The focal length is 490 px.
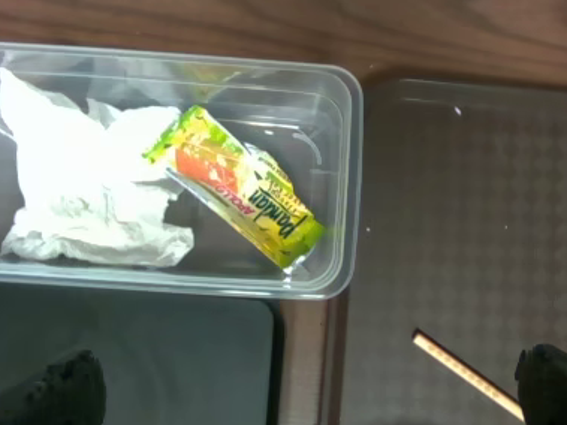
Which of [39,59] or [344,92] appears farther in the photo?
[39,59]

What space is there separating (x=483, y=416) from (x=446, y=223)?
0.143 metres

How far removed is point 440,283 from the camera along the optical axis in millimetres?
361

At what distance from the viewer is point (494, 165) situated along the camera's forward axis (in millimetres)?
370

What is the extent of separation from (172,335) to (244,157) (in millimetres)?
140

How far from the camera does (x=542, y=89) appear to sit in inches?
14.82

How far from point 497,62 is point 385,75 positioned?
3.64 inches

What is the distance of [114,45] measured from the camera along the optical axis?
393 millimetres

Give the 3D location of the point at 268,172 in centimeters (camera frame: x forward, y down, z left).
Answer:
(35.8, -2.9, 1.1)

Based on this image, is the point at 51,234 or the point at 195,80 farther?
the point at 51,234

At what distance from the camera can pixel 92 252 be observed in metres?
0.351

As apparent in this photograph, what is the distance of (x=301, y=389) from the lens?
35.5 cm

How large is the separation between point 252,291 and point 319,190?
0.419ft

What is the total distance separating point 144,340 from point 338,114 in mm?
216

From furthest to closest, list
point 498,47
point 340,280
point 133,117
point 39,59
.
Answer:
point 498,47
point 133,117
point 39,59
point 340,280

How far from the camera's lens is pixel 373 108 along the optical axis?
1.237ft

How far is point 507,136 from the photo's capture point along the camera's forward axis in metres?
0.372

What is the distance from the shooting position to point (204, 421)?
1.163 ft

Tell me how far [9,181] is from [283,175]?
21.0 cm

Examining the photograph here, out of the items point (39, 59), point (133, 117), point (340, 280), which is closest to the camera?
point (340, 280)

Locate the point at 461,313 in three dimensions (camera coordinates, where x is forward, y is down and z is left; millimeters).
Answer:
(358, 75, -133)

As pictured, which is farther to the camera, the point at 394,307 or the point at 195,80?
the point at 394,307

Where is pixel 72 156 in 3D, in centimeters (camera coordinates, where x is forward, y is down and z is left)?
(34.7, -4.0, 14.8)
